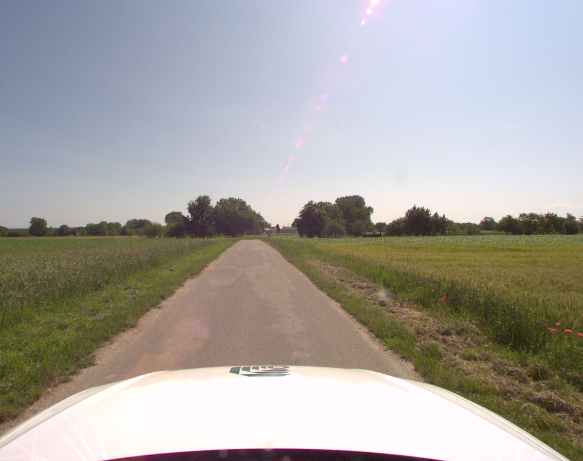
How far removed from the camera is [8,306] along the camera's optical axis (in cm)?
531

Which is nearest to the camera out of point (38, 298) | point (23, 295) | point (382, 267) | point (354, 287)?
point (23, 295)

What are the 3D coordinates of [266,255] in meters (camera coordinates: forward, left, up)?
(20.75, 1.53, -1.42)

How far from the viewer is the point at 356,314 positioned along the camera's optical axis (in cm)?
636

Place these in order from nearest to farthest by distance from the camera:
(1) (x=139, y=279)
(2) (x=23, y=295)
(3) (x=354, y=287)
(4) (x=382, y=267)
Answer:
(2) (x=23, y=295) → (3) (x=354, y=287) → (1) (x=139, y=279) → (4) (x=382, y=267)

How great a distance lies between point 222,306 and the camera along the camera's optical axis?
7126mm

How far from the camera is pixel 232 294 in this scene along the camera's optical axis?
27.4 ft

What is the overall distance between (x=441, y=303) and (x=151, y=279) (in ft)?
24.2

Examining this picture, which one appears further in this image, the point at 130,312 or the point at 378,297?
the point at 378,297

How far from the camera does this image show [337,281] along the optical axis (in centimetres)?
963

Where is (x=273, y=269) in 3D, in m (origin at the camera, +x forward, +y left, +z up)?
(13.72, 0.73, -1.45)

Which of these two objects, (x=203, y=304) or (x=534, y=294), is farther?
(x=203, y=304)

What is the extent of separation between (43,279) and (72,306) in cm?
99

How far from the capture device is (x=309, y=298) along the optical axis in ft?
26.6

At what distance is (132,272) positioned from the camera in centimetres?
1092

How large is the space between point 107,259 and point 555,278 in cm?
1227

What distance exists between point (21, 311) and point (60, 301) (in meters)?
1.49

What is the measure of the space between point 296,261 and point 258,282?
5612mm

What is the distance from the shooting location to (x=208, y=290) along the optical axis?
8.97 metres

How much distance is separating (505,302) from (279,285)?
5.46 metres

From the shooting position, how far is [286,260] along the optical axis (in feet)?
59.0

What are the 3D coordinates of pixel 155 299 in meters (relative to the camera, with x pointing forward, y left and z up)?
(7.42, 2.88, -1.45)

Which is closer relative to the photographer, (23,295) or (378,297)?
(23,295)
